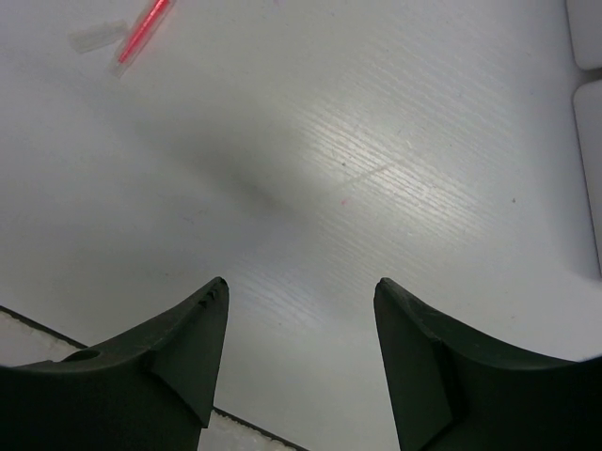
1. camera to the surface at (3, 120) distance pls
Close to 22.2 centimeters.
2. Of the two, the surface at (431, 266) and the thin red pen near (144, 28), which is closest to the camera?
Pretty sure it's the thin red pen near (144, 28).
3. whether the surface at (547, 272) is farther from the viewer than the surface at (237, 47)
yes
4. What's the depth of the surface at (6, 298) in this frame?
24.6 centimeters or so.
